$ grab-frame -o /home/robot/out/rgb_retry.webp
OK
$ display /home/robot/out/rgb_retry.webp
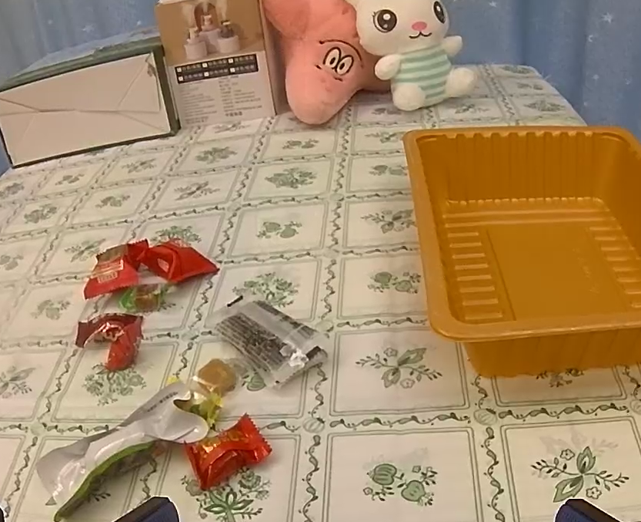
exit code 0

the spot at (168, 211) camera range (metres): 0.573
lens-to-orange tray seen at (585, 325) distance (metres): 0.280
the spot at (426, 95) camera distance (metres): 0.678
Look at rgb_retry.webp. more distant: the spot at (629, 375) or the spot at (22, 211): spot at (22, 211)
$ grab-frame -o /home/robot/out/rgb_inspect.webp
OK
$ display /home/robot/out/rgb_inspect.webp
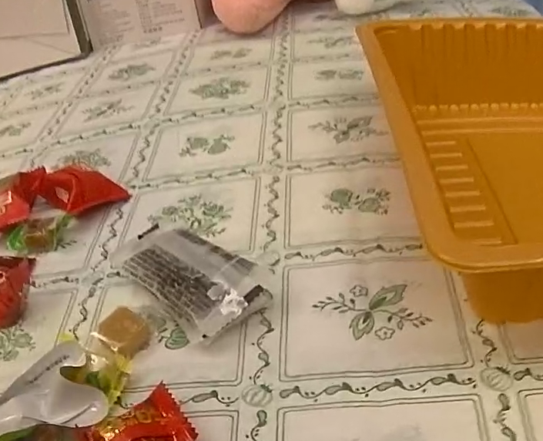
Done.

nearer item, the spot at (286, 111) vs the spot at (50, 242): spot at (50, 242)
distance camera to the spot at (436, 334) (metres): 0.248
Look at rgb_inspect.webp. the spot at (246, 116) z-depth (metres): 0.435
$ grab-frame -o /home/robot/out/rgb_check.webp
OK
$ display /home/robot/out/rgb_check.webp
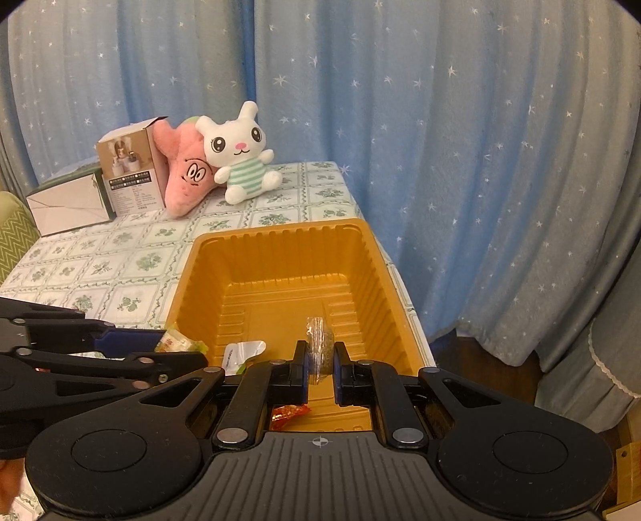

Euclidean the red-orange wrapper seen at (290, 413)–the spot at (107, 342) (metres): 0.153
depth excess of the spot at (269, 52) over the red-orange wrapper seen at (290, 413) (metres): 0.300
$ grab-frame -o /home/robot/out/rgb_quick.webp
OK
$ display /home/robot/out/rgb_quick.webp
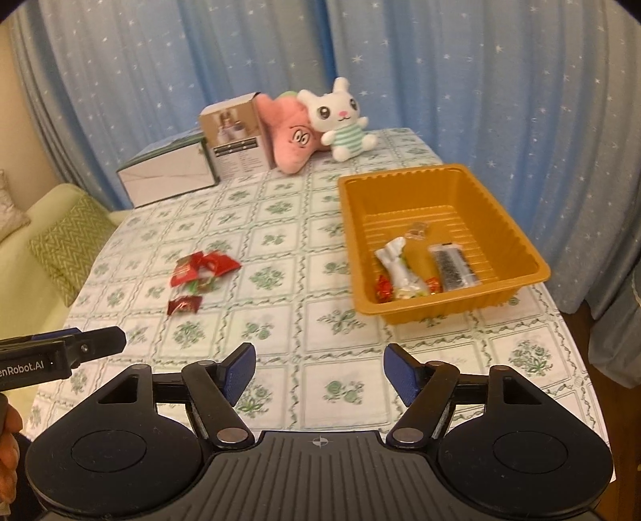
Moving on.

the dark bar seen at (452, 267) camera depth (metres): 0.334
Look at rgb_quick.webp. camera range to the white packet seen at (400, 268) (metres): 0.344
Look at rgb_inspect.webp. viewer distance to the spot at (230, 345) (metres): 0.259
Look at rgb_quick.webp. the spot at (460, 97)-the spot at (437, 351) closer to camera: spot at (437, 351)
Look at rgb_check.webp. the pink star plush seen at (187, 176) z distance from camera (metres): 0.518
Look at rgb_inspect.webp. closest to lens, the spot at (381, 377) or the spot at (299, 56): spot at (381, 377)
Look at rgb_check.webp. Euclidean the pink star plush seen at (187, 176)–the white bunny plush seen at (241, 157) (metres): 0.119
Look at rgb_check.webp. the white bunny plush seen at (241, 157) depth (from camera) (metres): 0.497
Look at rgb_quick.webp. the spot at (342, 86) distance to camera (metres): 0.574
